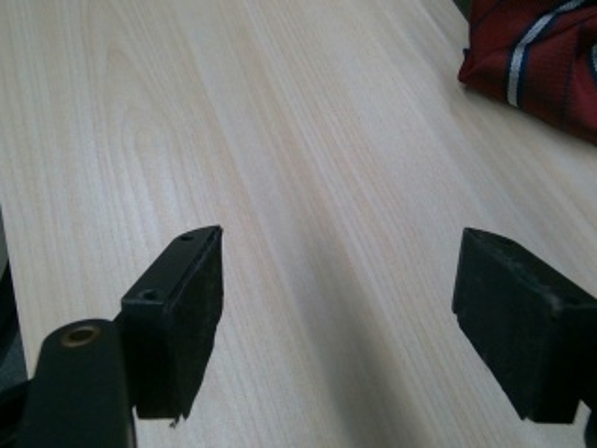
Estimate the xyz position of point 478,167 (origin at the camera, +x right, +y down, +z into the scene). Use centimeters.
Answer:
(7.4, -2.3, 16.6)

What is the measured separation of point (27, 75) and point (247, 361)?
180 millimetres

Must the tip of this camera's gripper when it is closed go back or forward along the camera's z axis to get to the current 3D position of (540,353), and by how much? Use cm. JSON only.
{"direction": "back", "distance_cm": 4.4}

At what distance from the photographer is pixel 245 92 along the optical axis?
187 mm

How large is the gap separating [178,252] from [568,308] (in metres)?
0.07

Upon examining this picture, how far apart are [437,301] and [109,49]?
195 mm

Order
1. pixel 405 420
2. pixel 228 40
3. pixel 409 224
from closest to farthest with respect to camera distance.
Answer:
pixel 405 420, pixel 409 224, pixel 228 40

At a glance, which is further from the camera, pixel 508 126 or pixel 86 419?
pixel 508 126

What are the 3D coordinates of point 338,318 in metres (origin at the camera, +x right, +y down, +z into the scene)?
(0.015, 0.036, 0.154)

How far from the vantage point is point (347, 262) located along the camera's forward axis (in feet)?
0.52

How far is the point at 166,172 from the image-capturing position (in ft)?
0.59

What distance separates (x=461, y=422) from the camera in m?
0.14

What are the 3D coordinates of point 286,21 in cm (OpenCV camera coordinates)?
(-0.6, -9.9, 19.7)

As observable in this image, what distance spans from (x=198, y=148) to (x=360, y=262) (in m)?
0.09

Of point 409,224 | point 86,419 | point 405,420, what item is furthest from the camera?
point 409,224

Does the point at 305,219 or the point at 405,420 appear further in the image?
the point at 305,219

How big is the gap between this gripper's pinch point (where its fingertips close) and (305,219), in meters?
0.06

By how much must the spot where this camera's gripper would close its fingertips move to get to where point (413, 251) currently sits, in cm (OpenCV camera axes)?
(3.6, 0.4, 4.6)

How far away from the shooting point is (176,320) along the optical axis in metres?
0.07

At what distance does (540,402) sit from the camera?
71 mm

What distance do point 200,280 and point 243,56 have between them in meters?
0.14

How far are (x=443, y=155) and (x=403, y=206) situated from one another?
0.092 ft

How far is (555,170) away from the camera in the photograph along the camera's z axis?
0.16 m

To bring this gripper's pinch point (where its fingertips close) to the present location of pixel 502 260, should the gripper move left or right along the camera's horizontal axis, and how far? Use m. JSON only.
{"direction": "right", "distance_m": 0.031}

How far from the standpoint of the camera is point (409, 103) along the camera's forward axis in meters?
0.18

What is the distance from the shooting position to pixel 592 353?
6.6cm

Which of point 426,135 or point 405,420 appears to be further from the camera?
point 426,135
